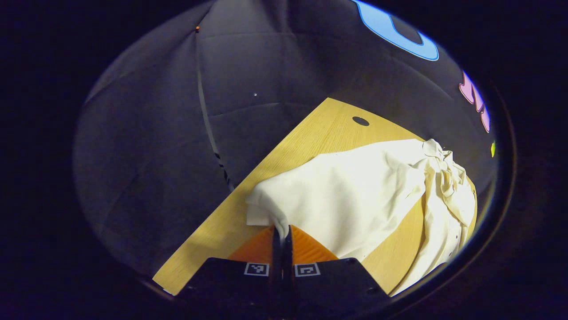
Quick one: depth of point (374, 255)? It's 0.123 m away.
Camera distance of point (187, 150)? About 0.393 m.
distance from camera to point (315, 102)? Somewhere near 0.510 m.
